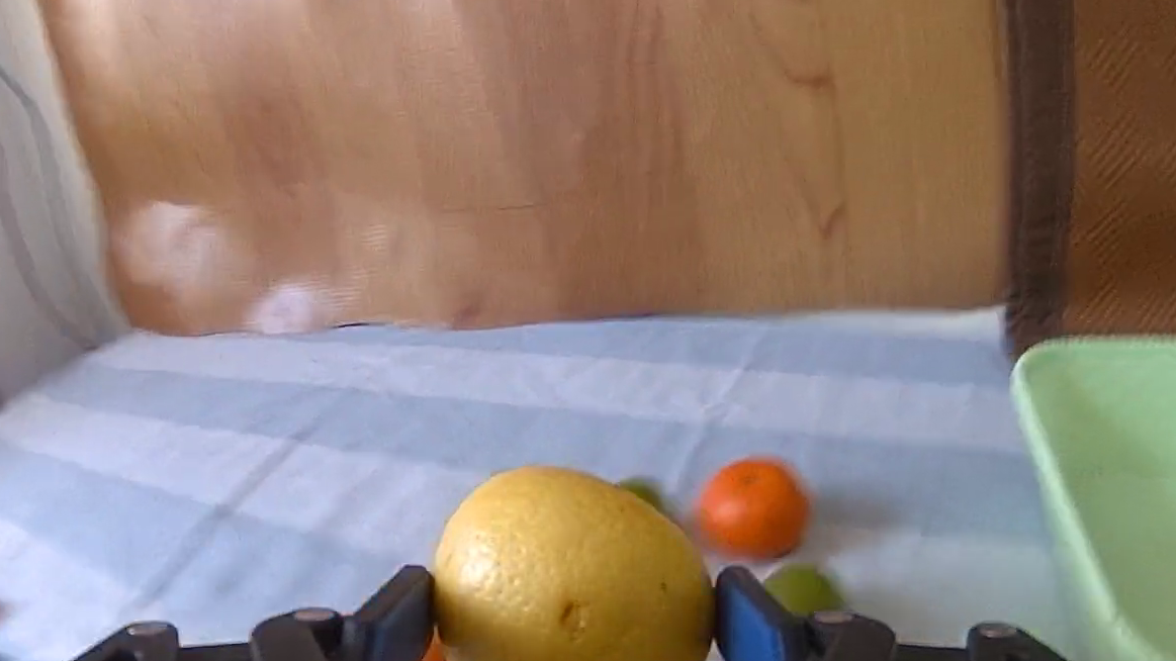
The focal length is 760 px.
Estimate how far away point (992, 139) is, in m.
0.34
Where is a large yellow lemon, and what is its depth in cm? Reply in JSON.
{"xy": [573, 600], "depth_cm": 11.5}
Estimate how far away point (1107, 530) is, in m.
0.22
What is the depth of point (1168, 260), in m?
0.31
